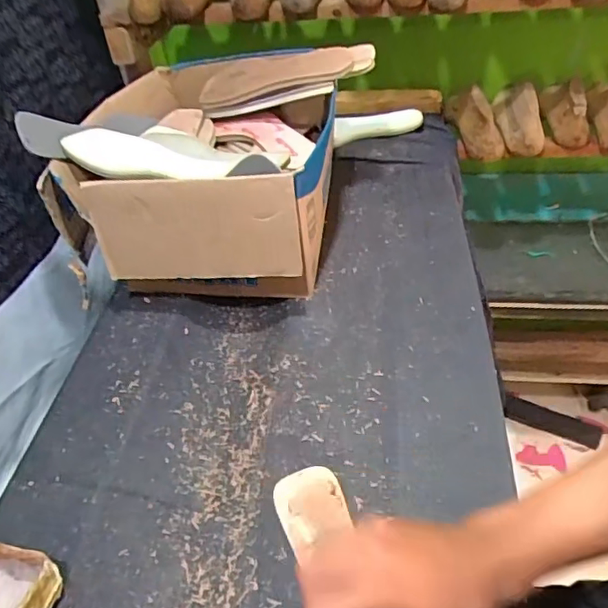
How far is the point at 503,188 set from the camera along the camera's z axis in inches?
50.97

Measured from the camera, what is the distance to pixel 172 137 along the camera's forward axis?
2.390ft

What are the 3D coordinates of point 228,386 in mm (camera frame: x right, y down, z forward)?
(-87, 95, 629)

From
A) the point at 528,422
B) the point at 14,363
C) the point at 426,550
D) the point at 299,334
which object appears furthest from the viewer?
the point at 528,422

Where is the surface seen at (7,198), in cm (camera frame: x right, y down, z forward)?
(-42.3, -15.1, 78.1)

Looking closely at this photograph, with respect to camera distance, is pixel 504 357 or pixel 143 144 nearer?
pixel 143 144

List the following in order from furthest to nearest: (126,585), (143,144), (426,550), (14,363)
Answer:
(14,363), (143,144), (126,585), (426,550)

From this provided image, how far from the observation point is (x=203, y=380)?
2.088 ft

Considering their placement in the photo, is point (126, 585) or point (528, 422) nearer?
point (126, 585)

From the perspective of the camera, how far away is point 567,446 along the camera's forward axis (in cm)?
148.6

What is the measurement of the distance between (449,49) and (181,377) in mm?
1040

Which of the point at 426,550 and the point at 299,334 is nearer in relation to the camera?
the point at 426,550

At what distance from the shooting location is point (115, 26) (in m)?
0.916

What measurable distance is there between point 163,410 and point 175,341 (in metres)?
0.098

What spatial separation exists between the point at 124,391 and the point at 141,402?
0.024 metres

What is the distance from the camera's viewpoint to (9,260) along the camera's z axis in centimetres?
79.1

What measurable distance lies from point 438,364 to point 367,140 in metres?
0.521

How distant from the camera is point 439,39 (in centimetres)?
122.4

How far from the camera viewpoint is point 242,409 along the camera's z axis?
1.957 feet

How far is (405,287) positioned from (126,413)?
1.177 ft

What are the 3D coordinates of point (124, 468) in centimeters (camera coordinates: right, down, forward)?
(-17.4, 16.0, 53.1)

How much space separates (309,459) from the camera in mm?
517

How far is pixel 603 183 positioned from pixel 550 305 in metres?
0.444
